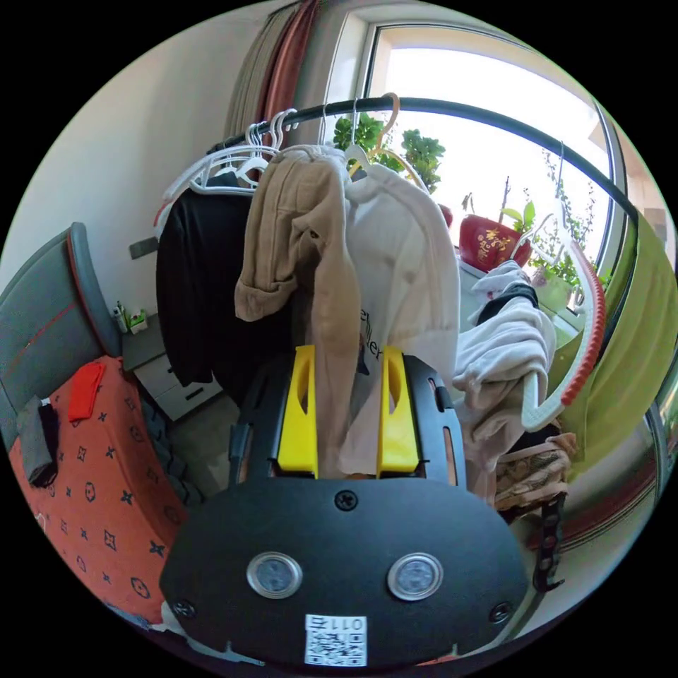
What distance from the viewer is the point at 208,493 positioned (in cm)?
96.0
